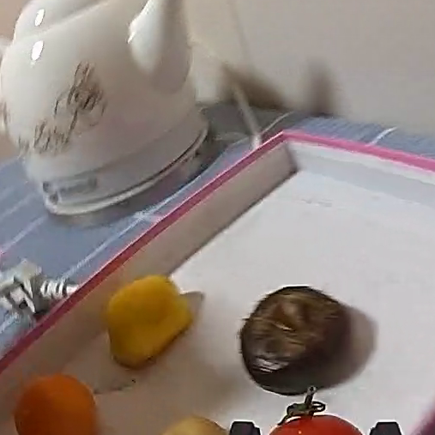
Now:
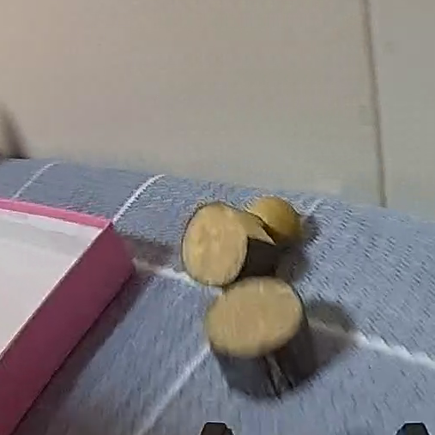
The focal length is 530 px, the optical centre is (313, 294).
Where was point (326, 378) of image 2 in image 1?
out of view
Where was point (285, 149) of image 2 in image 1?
out of view
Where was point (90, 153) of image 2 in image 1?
[432, 125]
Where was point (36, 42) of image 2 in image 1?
[401, 7]
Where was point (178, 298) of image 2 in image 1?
out of view
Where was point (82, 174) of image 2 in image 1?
[434, 144]
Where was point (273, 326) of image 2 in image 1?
out of view
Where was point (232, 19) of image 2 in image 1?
out of view
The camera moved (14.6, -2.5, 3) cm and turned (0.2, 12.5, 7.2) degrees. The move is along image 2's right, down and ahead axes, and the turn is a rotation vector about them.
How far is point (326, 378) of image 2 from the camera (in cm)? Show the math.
In image 1: out of view, so can't triangulate
Estimated depth ~ 18.5 cm
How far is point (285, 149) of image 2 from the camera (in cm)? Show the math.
In image 1: out of view, so can't triangulate
Estimated depth ~ 26.1 cm
